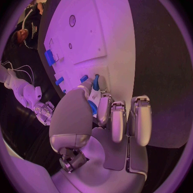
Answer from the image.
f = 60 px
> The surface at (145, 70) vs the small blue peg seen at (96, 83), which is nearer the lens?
the surface at (145, 70)
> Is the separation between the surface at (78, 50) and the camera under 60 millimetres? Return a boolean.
false
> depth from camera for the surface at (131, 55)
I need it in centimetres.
7.7 centimetres
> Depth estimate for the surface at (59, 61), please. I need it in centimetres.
19.5 centimetres
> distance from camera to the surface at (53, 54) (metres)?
0.170 metres
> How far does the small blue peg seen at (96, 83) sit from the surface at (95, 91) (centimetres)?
5.8 centimetres
